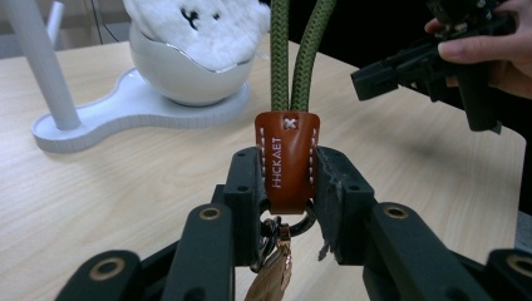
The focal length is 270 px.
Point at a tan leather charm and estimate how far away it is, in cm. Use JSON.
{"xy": [286, 128], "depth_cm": 10.0}
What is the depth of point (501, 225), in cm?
25.8
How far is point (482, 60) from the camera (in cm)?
23.1
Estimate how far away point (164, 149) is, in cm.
27.3
